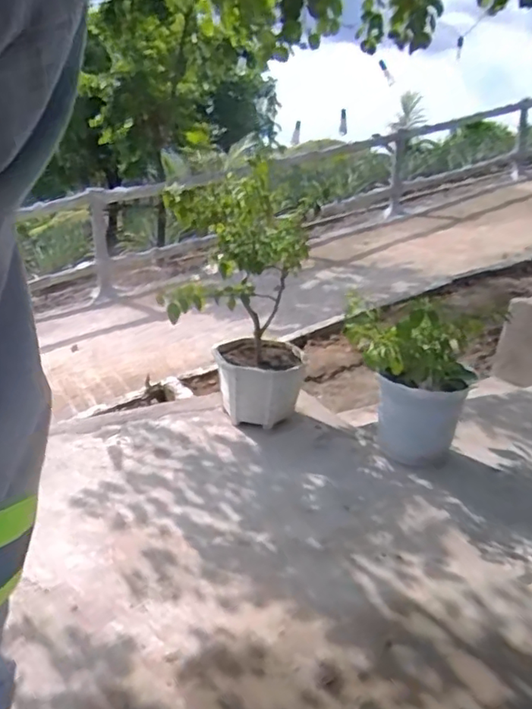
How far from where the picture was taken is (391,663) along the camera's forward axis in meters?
1.014

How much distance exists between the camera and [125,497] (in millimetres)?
1434

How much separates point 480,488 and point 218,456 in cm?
80.0

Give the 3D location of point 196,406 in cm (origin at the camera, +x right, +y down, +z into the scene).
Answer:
(-24.7, 18.6, 199.6)

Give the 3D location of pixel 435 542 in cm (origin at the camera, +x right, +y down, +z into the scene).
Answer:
(41.1, 45.9, 135.7)

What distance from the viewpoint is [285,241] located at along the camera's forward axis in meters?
1.698

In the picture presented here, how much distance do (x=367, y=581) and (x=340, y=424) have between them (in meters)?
0.752

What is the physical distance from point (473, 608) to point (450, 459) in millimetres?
672

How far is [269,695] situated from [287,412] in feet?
3.107

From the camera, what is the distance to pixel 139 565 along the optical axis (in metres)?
1.199

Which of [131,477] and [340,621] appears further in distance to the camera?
[131,477]

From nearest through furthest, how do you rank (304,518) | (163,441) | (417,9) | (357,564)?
1. (357,564)
2. (304,518)
3. (163,441)
4. (417,9)

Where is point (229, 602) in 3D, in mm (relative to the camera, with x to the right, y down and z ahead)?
(-74, 504, 1120)

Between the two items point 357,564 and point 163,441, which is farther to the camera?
point 163,441

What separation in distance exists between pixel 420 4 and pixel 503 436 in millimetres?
1661

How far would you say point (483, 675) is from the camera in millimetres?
1003

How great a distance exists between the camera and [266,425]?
1761 mm

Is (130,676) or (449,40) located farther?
(449,40)

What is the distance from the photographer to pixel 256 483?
1.532 metres

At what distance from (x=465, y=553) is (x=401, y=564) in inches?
7.15

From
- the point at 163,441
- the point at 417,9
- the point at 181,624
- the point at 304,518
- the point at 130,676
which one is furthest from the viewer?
the point at 417,9

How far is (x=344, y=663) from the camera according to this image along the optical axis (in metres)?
1.011

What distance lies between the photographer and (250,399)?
1746 mm
